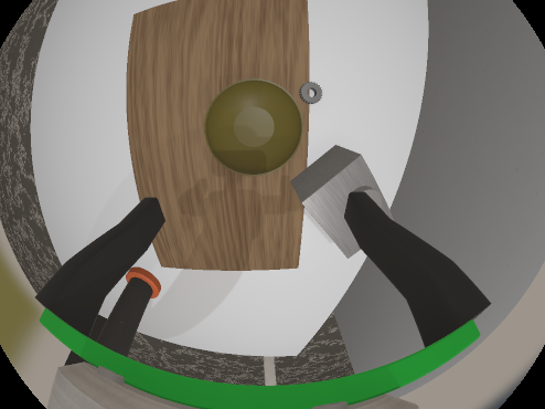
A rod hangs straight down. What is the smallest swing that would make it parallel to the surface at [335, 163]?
0°
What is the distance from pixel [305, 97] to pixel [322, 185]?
5 in
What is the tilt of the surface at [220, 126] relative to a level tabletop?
33°
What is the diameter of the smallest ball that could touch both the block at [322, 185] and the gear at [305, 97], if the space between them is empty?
3 in
